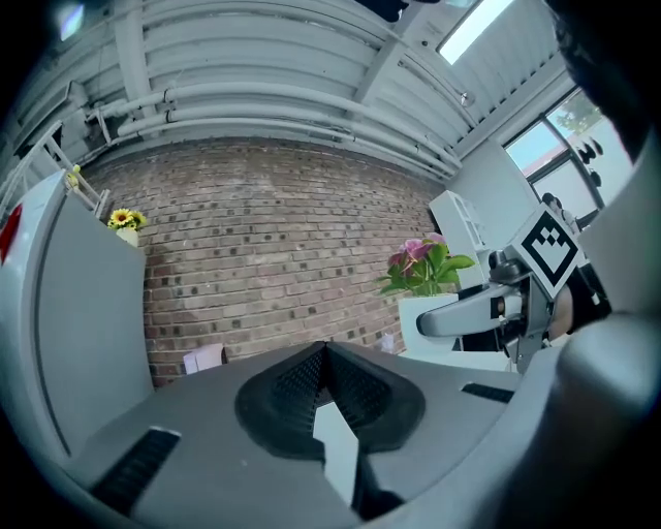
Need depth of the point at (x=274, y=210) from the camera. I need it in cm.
87.1 centimetres
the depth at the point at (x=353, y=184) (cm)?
121.2 centimetres
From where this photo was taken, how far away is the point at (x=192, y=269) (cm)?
61.3 centimetres
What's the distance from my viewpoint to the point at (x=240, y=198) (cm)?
81.3 centimetres
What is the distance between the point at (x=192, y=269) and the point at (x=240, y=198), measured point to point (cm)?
47.8 centimetres
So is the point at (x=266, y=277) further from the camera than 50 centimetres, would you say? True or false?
True
